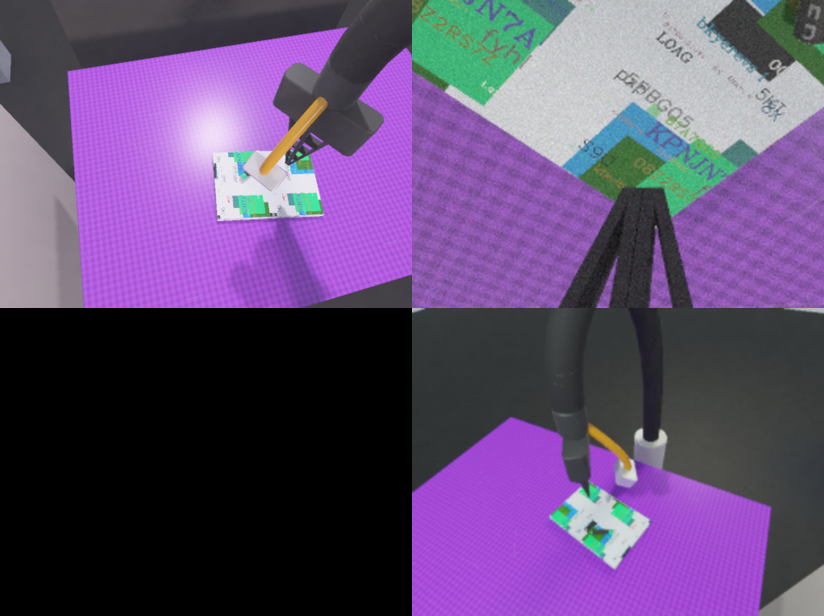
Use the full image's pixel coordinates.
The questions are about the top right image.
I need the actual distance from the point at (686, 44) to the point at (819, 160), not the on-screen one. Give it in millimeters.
79 millimeters
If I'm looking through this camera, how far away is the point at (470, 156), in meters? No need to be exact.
0.20 meters
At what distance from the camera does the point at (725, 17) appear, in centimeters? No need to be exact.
14 centimeters
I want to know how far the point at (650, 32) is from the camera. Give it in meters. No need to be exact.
0.14 meters
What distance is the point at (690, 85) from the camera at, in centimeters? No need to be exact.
15 centimeters
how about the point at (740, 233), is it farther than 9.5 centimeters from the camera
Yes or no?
yes
